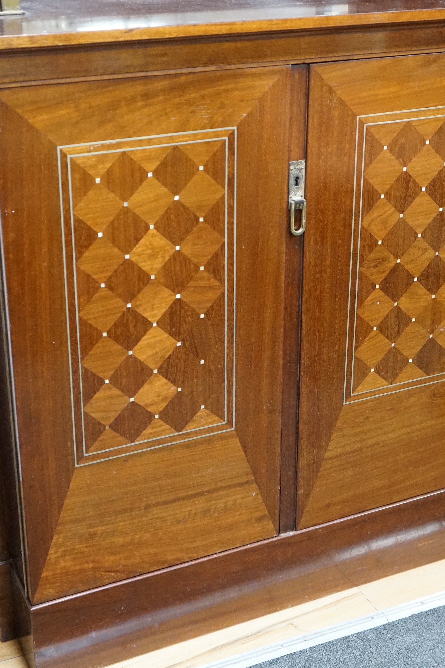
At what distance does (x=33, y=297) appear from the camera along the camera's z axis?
172 cm

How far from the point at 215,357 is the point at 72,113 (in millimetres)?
558

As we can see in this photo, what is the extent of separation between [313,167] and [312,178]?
22 mm

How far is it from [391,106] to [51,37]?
698 millimetres

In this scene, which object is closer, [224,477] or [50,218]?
[50,218]

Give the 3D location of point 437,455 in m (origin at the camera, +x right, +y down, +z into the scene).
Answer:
(0.50, 0.28, 2.26)

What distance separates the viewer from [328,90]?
1814mm

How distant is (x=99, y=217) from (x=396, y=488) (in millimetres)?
976

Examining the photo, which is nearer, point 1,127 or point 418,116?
point 1,127

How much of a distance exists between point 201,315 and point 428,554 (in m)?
0.90

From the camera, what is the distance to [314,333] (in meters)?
2.00

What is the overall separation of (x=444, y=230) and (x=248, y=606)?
92 centimetres

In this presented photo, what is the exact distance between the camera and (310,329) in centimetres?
199

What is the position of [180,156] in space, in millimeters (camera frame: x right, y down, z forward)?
(-75, -317, 1736)

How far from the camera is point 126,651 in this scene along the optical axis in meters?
2.06

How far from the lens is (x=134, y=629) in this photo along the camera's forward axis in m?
2.06

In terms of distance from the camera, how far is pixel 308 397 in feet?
6.71

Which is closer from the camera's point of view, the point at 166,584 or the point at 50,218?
the point at 50,218

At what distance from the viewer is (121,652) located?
81.1 inches

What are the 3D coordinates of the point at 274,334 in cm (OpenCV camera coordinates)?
(11, 0, 197)

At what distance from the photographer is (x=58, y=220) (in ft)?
5.52
